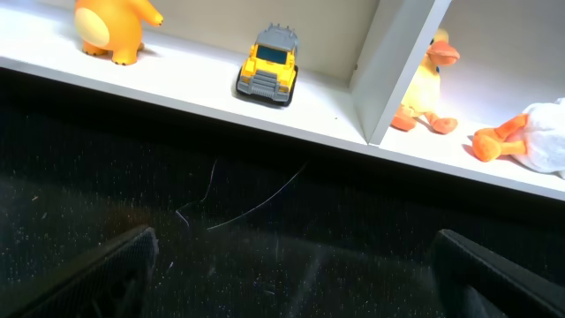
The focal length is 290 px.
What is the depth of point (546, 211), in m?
0.45
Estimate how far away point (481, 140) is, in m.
0.33
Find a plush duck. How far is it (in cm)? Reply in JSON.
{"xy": [420, 100], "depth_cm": 34.2}
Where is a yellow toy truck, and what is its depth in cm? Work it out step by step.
Position in the image: (269, 69)
Edge pixels: (261, 98), (284, 28)
Size in the image = sqrt((284 - 261)^2 + (98 - 28)^2) = 74 px
Real size: about 7.6 cm
Depth = focal length * real size / size in the image = 290 * 7.6 / 74 = 29.8 cm
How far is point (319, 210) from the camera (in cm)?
34.0
